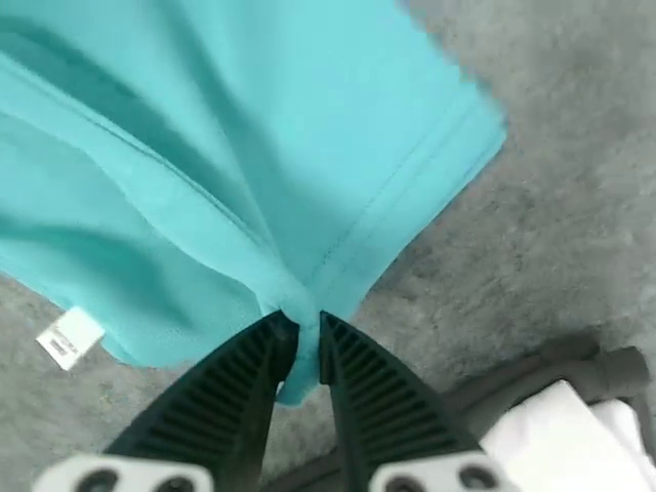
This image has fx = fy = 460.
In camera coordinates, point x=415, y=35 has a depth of sixteen centimetres.
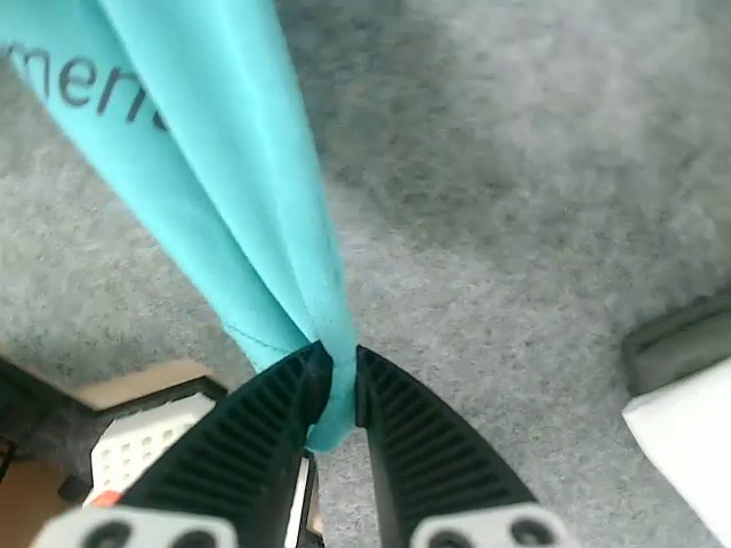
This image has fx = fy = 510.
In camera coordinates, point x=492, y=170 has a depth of twenty centimetres.
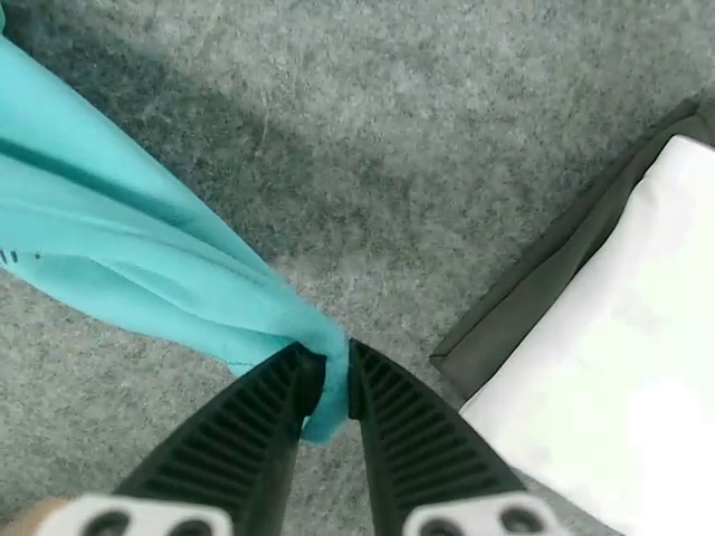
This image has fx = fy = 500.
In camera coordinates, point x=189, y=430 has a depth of nine centimetres.
